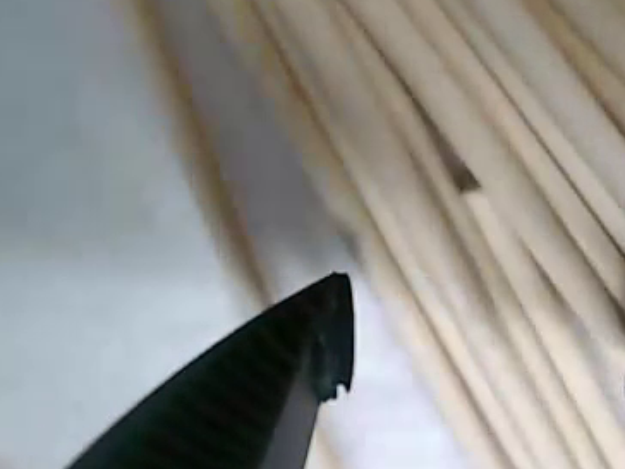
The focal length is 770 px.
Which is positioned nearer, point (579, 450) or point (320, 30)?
point (320, 30)

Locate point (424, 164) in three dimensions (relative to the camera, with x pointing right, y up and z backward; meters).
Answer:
(0.016, 0.010, -0.112)

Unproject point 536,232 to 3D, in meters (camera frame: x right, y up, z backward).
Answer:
(0.034, 0.000, -0.114)

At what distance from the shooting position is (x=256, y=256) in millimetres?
119

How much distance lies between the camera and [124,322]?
4.99 inches

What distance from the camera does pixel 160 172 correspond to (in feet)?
0.371

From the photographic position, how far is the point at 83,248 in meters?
0.121

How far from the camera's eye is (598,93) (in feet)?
0.343

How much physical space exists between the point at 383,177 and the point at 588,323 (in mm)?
41

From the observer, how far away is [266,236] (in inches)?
4.64

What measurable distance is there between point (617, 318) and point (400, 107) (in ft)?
0.161

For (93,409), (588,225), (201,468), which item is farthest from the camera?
(93,409)

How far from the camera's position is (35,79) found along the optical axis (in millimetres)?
108

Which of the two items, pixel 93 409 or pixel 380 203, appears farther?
pixel 93 409

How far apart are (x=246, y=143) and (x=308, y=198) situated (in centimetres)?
1.2

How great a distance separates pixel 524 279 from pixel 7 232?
7.8 centimetres

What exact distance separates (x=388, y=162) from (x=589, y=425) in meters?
0.059

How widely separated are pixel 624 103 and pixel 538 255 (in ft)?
0.086

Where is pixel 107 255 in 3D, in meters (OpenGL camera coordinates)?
(-0.030, -0.003, -0.121)

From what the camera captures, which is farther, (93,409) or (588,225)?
(93,409)

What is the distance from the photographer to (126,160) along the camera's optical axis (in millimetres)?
113

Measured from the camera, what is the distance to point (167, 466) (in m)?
0.093

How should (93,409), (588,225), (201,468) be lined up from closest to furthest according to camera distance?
(201,468) < (588,225) < (93,409)
